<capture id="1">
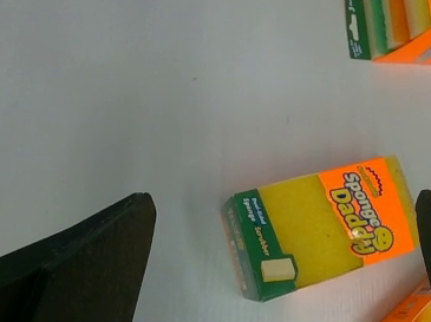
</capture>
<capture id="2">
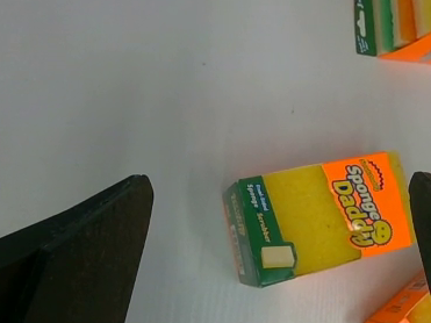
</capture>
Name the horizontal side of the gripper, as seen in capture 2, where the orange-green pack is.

Right.

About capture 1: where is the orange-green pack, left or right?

Right.

